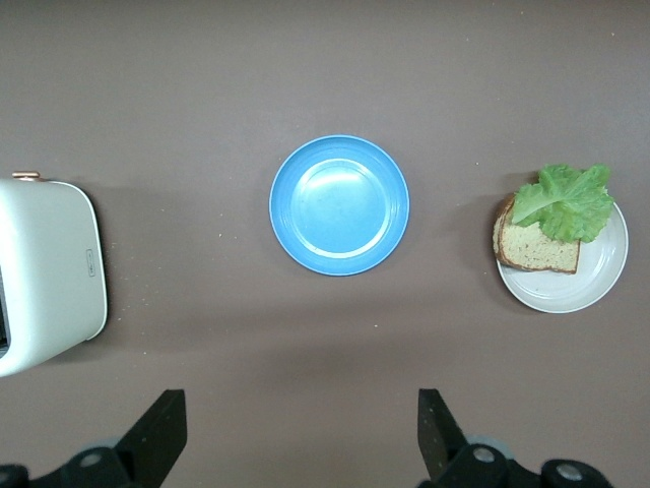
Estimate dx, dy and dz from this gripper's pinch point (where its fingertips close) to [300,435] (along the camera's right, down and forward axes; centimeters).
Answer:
(-3.4, 23.1, 45.0)

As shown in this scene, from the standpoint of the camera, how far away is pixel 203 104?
1.849 feet

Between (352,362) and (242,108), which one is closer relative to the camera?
(242,108)

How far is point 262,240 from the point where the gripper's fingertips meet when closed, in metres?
0.436

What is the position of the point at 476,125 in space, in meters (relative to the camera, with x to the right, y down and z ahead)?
(0.219, -0.181, 0.578)

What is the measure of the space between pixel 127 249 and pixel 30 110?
0.778ft

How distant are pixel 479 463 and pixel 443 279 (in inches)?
20.33

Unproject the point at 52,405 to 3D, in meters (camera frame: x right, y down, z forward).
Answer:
(-0.424, 0.241, 0.599)

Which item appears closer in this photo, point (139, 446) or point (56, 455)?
point (139, 446)

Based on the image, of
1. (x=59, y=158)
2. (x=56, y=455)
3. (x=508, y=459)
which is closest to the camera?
(x=508, y=459)

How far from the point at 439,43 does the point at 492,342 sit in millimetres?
454

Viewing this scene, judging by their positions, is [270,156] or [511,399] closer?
[270,156]

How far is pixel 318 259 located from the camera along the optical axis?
1.898 ft

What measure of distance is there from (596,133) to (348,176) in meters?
0.379

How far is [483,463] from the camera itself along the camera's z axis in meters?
0.100

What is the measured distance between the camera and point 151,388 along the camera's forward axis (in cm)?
60.1

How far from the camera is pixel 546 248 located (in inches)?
22.32

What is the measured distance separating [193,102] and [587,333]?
0.694 m

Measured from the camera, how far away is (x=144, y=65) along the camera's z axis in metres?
0.556

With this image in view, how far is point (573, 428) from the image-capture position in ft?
2.053

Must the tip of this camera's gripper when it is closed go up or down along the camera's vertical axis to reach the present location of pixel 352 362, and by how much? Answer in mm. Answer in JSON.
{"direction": "down", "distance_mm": 113}

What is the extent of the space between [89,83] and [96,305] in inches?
12.40

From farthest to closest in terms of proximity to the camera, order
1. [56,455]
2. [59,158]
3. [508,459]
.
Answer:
1. [56,455]
2. [59,158]
3. [508,459]

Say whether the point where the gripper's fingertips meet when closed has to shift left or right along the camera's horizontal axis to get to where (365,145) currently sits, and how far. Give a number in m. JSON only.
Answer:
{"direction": "right", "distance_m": 0.063}

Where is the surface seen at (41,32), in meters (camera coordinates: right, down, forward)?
(-0.402, -0.303, 0.548)

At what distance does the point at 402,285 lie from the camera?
597 mm

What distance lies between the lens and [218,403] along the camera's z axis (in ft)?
1.988
